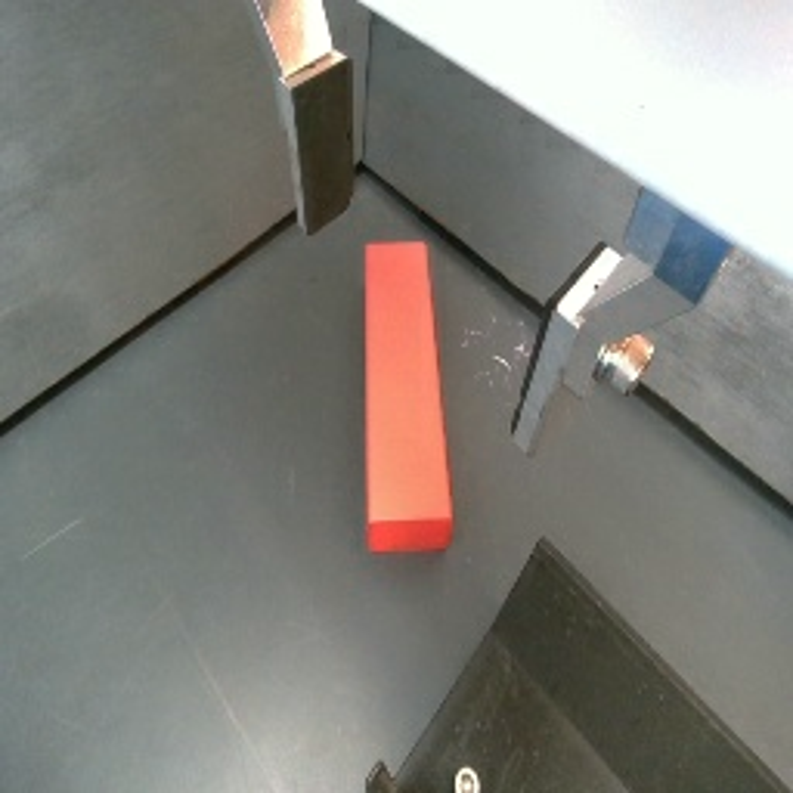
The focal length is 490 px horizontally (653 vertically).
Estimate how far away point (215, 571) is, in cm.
24.2
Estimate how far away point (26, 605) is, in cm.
23.3
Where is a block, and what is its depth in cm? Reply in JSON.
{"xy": [410, 494], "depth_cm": 23.3}
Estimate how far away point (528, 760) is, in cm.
19.7
